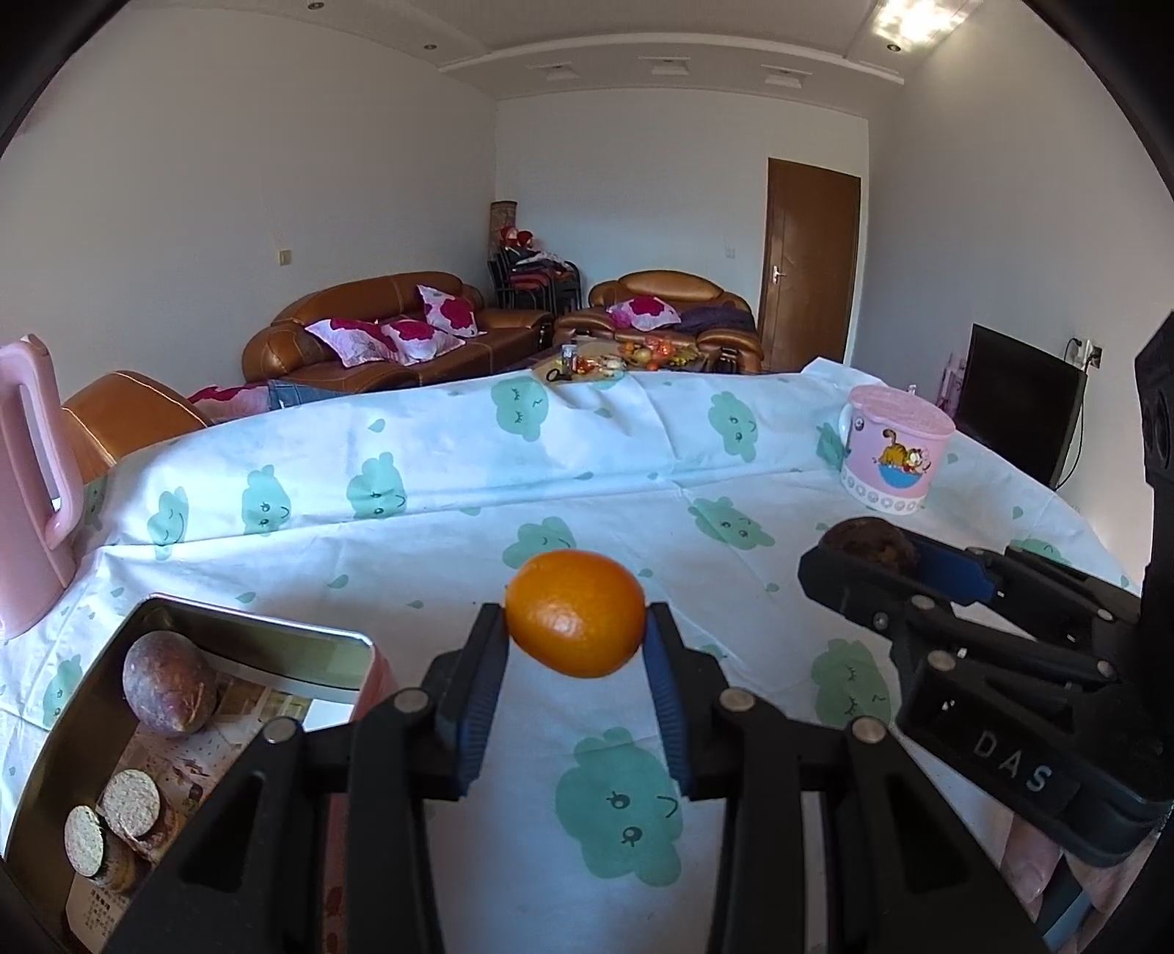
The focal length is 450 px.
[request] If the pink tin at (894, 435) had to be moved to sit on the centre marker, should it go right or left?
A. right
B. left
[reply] B.
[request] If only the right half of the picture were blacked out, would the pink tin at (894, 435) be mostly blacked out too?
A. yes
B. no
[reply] A.
